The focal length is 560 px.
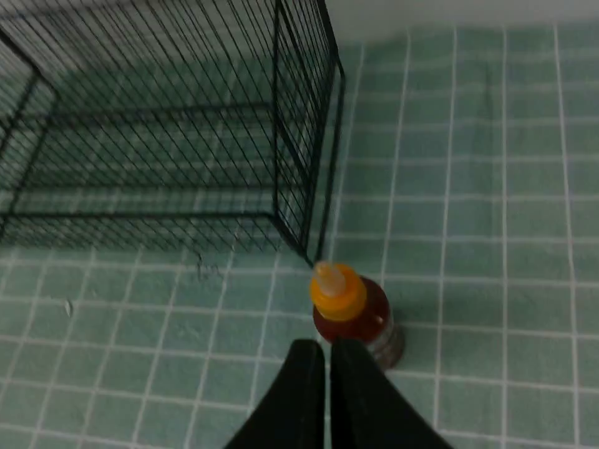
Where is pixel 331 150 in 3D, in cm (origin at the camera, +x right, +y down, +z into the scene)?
(3.1, -7.2, 54.9)

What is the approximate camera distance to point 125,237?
566 millimetres

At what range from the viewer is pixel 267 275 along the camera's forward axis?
505mm

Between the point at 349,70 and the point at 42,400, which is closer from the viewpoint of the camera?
the point at 42,400

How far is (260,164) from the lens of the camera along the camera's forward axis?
0.563m

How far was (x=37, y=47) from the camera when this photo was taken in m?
0.697

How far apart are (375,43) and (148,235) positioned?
0.306 metres

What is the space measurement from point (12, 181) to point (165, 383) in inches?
12.62

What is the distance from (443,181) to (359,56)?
17.8 cm

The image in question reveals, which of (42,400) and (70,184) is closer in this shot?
(42,400)

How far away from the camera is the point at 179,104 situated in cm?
63.0

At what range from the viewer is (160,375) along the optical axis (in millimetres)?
489

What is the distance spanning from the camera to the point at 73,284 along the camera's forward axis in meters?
0.558

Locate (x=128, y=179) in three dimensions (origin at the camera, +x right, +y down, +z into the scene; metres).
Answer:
(-0.180, -0.048, 0.599)

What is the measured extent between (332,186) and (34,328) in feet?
1.039

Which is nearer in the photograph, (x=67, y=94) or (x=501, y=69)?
(x=501, y=69)

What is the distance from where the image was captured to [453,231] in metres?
0.478

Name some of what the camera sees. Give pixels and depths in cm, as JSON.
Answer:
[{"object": "sauce bottle", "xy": [354, 309], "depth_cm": 33.3}]
